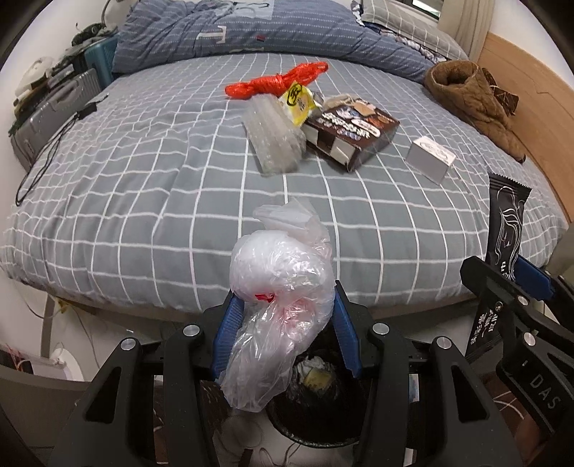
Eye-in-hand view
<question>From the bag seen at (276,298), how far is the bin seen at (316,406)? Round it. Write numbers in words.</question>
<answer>twenty-four inches</answer>
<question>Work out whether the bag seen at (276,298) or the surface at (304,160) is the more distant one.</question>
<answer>the surface at (304,160)</answer>
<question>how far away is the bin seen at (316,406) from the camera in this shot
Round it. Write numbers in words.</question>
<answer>nineteen inches</answer>
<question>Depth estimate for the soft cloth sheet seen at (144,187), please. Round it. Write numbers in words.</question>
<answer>nine inches</answer>
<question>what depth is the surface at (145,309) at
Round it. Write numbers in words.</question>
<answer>nine inches</answer>
